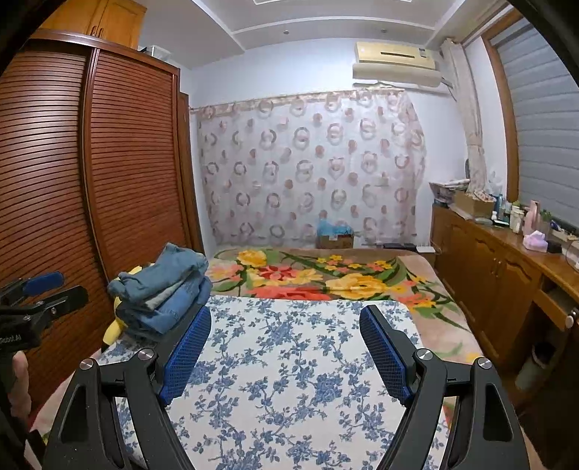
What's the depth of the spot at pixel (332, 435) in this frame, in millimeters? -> Around 206 millimeters.
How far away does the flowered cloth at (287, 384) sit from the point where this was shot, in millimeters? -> 300 millimeters, roughly.
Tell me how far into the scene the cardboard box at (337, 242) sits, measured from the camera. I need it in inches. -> It's 75.1 inches away.
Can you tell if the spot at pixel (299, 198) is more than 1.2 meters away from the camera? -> yep
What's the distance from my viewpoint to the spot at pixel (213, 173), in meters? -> That's 2.219 meters.
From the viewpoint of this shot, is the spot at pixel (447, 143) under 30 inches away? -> nope
